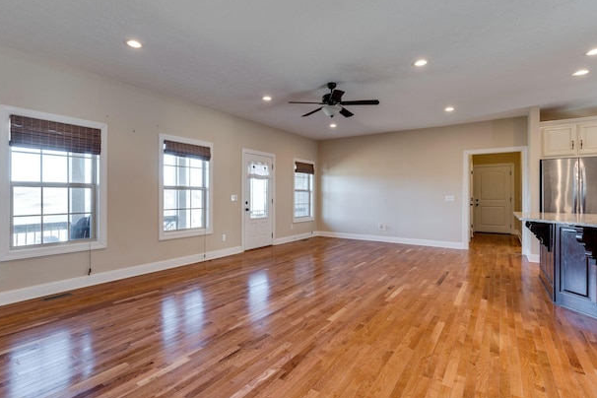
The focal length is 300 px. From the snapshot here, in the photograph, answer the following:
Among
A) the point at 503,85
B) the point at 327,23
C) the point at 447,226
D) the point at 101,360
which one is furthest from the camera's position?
the point at 447,226

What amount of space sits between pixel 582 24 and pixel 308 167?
5.97 meters

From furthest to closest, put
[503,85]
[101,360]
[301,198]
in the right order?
[301,198] → [503,85] → [101,360]

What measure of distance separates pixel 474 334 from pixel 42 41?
5060 millimetres

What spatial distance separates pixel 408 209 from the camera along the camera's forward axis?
7340 millimetres

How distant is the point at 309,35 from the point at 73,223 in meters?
3.69

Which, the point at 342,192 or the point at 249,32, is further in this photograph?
the point at 342,192

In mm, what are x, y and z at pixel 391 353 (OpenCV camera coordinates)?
(720, 1194, 2358)

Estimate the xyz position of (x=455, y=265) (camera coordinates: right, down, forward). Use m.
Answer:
(2.68, 1.13, 5.20)

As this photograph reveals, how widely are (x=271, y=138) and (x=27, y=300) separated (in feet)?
16.6

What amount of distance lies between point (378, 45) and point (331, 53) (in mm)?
510

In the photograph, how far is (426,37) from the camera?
9.85 ft

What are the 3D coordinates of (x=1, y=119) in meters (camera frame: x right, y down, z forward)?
(-3.24, -0.87, 3.20)

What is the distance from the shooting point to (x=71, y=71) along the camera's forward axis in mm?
3721

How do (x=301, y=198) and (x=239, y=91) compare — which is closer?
(x=239, y=91)

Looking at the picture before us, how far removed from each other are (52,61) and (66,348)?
3.23 m

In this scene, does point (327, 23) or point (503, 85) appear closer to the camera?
point (327, 23)

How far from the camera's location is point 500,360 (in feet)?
7.41

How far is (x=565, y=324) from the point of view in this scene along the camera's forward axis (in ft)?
9.47

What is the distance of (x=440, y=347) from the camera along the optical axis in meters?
2.44

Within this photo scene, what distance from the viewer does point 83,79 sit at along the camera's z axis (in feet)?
12.6

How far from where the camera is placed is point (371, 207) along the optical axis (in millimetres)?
7820

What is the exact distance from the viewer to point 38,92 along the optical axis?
137 inches
